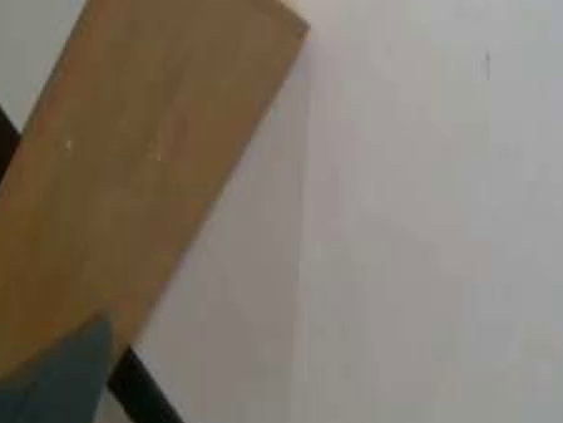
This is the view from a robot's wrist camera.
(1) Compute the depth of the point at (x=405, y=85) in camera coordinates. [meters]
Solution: The camera is 0.673 meters from the point at (x=405, y=85).
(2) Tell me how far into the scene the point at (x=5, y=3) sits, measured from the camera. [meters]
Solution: Close to 0.459 meters.
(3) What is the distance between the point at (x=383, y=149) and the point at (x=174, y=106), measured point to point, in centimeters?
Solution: They're about 24.0 centimeters apart.
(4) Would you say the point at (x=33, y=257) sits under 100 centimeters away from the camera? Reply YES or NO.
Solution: YES
